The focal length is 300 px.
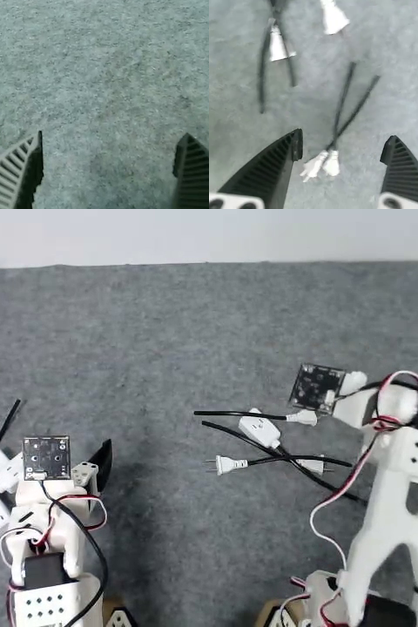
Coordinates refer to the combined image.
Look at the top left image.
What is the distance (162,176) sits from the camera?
0.204 metres

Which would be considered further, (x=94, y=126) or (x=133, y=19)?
(x=133, y=19)

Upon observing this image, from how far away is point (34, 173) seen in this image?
107mm

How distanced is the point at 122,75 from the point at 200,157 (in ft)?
0.501

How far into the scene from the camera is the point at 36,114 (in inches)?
9.36

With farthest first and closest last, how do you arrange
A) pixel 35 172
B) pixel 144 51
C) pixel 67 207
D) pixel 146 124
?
pixel 144 51 → pixel 146 124 → pixel 67 207 → pixel 35 172

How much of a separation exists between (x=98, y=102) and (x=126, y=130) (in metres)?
0.034

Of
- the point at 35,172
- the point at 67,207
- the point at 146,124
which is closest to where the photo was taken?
the point at 35,172

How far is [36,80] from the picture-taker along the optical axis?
25.9 cm

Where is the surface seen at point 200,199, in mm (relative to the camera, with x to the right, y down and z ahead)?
(28, 28, 94)

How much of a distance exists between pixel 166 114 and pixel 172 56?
0.064m

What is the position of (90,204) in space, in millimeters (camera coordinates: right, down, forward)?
(-10, 64, 194)

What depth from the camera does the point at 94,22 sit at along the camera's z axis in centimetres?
30.2

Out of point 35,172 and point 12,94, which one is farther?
point 12,94

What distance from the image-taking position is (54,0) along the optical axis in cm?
33.1

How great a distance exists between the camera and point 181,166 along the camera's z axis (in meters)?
0.110

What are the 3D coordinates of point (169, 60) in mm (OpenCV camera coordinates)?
(57, -39, 265)

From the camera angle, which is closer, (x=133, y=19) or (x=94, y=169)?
(x=94, y=169)

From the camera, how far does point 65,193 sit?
0.653 feet

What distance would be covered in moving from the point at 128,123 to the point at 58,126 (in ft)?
0.178

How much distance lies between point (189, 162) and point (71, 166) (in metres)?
0.115

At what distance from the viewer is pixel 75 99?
9.64 inches

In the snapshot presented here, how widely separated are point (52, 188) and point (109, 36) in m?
0.157
